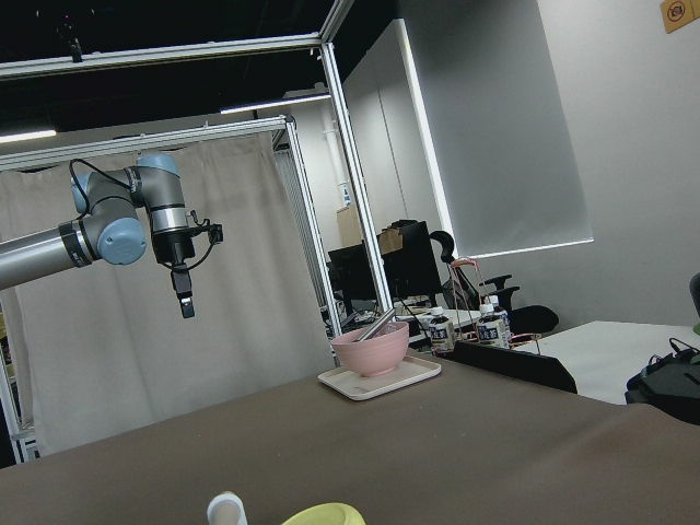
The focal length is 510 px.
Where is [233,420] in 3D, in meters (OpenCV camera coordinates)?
(-0.259, 0.351, 1.113)

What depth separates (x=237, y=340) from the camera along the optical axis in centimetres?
191.1

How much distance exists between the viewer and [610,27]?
2747mm

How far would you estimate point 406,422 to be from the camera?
85.3cm

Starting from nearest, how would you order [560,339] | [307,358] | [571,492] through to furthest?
[571,492]
[560,339]
[307,358]

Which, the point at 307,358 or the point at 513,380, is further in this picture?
the point at 307,358

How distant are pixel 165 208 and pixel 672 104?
2583mm

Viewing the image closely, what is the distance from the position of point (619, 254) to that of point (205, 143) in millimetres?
2415

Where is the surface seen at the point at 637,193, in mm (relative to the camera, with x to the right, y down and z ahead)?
(1583, -376, 2799)

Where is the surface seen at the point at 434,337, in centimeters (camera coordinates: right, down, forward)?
(21.2, 19.5, 128.8)

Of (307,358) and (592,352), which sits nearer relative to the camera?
(592,352)

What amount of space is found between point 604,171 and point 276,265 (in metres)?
2.104

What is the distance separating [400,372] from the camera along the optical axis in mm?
1176

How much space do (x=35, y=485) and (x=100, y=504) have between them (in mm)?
288

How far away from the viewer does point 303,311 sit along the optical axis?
6.584 feet

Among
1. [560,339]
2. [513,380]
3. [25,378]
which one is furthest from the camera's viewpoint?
[25,378]

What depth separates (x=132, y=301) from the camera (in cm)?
181.1

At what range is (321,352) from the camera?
6.605 feet

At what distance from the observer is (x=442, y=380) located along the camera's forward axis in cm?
105.1

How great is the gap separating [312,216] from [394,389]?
3.740 feet

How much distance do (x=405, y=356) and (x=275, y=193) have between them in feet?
3.360

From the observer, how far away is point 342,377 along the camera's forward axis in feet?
4.079

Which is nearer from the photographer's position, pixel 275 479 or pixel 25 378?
pixel 275 479
